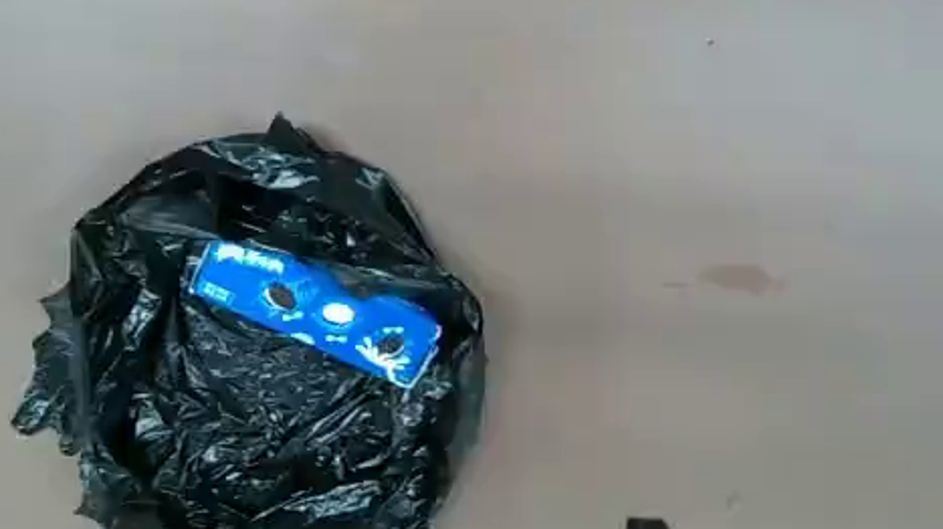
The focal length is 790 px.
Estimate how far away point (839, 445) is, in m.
0.70
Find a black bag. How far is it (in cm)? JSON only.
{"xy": [265, 386], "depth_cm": 62.6}
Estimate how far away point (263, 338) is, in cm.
61.6
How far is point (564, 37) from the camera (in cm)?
59.2
